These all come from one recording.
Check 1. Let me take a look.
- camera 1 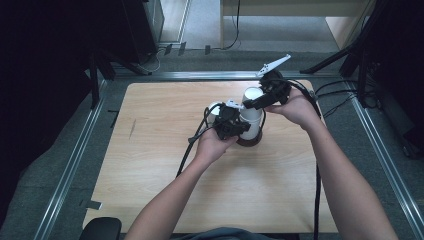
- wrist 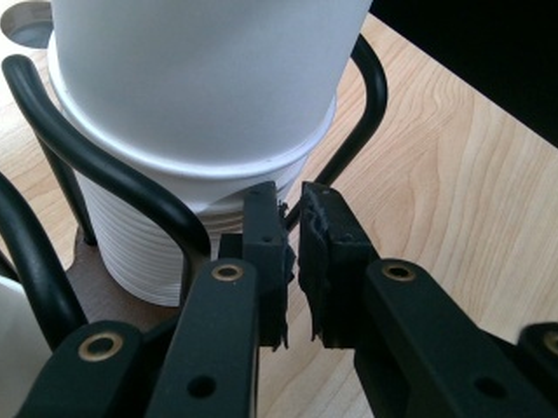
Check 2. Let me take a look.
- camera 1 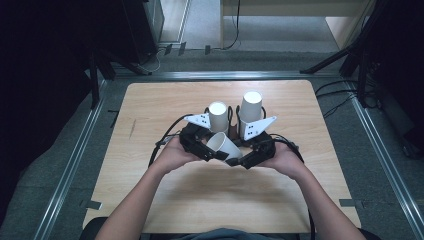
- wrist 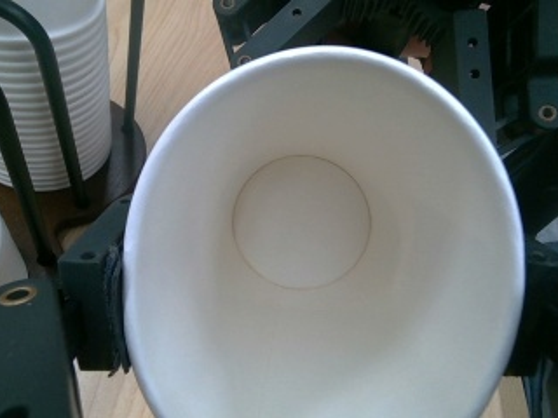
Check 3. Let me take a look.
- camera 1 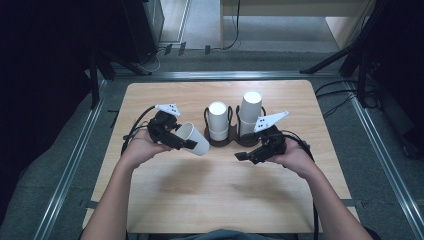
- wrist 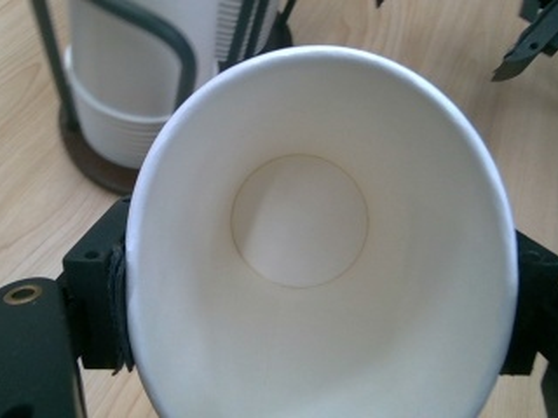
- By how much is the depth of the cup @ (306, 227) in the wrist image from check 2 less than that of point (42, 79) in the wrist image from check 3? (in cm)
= 11.2
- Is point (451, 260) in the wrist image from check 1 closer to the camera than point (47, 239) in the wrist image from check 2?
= Nope
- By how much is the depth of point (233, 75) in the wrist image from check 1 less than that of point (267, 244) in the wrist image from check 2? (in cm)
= 5.5
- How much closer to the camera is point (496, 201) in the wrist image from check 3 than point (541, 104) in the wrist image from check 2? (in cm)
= 5.1
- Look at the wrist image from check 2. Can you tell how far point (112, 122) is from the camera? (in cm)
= 24.7
